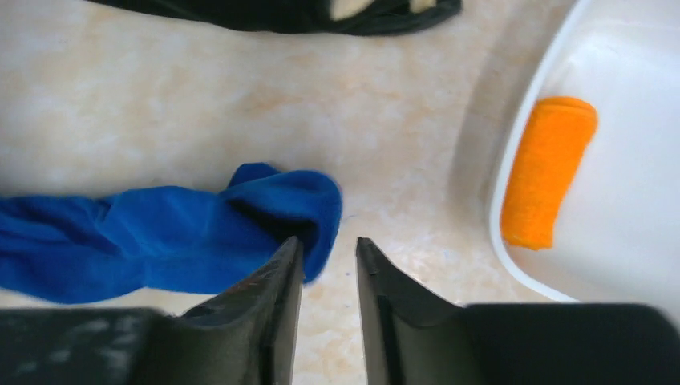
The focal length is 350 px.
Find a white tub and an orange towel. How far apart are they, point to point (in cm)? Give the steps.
White tub: at (633, 96), depth ≈ 34.0 cm
Orange towel: at (549, 168), depth ≈ 28.9 cm
Difference across the image ≈ 13.8 cm
Depth difference = 34.0 − 28.9 = 5.1 cm
Straight-line distance = √(difference across the image² + depth difference²) = √(13.8² + 5.1²) = 14.7 cm
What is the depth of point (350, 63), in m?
0.35
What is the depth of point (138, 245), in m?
0.32
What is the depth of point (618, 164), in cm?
34.4
